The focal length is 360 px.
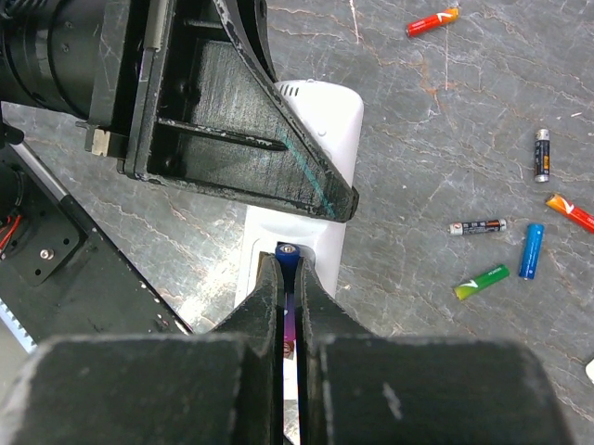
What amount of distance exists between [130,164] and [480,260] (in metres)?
0.27

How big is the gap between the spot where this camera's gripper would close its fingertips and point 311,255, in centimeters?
1.0

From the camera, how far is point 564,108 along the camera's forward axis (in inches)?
11.50

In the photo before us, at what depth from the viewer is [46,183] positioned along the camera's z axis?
0.36 m

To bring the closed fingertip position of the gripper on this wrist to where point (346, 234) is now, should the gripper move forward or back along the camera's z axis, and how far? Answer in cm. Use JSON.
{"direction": "forward", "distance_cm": 15.9}

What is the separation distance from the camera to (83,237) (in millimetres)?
343

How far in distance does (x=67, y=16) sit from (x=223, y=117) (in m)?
0.08

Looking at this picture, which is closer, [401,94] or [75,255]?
[401,94]

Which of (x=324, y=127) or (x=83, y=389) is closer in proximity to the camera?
(x=83, y=389)

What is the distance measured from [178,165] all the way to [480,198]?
9.69 inches

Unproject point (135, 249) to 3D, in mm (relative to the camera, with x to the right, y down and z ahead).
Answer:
(-150, 25, 338)

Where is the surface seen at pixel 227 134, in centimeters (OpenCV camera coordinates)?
(-2.6, -3.4, 14.0)

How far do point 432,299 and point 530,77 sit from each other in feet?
0.66

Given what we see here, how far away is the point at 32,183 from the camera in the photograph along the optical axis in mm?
352

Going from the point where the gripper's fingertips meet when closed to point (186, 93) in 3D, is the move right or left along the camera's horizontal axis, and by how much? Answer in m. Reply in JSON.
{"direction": "left", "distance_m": 0.041}

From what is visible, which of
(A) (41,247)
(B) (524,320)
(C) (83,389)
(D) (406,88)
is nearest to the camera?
(C) (83,389)

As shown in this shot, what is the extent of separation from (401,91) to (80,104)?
0.25 m

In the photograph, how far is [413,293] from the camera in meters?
0.29

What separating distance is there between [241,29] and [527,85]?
0.885 ft

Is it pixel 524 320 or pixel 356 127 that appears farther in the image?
pixel 524 320

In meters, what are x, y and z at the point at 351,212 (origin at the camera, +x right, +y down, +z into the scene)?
(0.022, -0.004, 0.141)

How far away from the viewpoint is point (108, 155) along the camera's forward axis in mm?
130

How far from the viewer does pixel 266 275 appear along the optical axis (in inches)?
4.91

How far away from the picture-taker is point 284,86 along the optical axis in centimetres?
15.2

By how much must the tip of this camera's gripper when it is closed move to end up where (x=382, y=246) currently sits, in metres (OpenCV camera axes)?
(0.075, 0.001, 0.153)

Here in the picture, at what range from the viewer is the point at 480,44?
12.17 inches

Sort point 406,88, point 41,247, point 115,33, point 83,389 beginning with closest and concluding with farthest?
point 83,389
point 115,33
point 406,88
point 41,247
